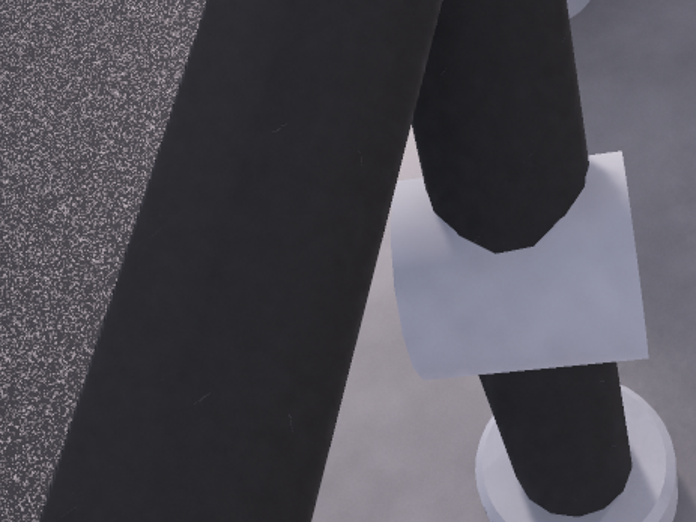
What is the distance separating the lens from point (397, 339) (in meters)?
0.57

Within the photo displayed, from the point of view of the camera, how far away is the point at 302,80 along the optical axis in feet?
0.69

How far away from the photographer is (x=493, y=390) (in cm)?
38.2

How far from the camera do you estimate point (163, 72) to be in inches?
77.48

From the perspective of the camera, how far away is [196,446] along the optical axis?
19.6 centimetres

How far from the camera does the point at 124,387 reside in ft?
0.66

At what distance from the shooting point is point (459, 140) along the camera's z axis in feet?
0.99

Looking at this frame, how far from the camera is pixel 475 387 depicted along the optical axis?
542mm

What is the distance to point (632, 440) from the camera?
46.6cm
